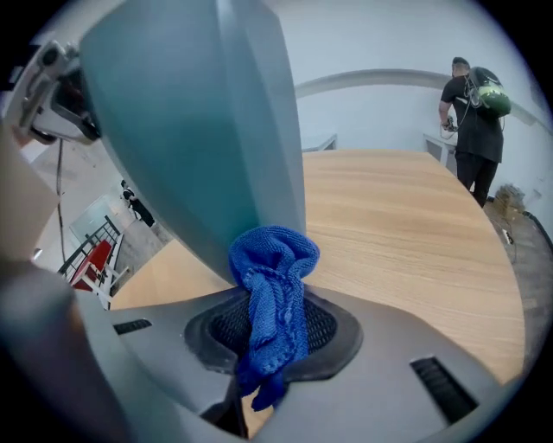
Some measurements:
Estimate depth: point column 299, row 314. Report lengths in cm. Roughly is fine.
~7 cm
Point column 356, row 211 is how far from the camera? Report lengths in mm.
~244 mm
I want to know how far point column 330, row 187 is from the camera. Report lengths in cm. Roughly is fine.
~34 cm
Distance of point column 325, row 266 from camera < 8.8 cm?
No
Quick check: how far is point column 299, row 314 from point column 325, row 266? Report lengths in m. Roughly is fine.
~0.12 m
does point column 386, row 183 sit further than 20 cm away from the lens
Yes
